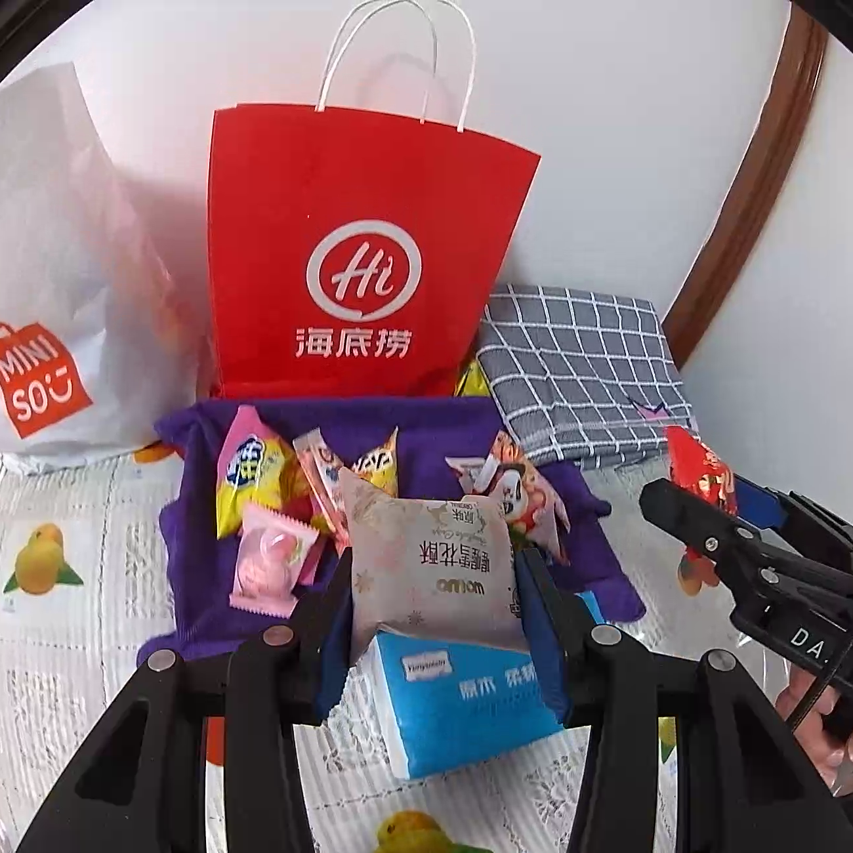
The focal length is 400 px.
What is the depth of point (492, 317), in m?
0.421
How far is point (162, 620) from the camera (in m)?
0.208
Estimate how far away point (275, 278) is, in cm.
24.1
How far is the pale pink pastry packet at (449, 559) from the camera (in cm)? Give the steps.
Actual span: about 4.2 cm
Edges: (352, 565), (512, 556)
Span in pixels = sqrt((512 - 352)^2 + (565 - 556)^2) = 160 px
Depth = focal length * actual span / span in pixels = 400 * 4.2 / 160 = 10.5 cm
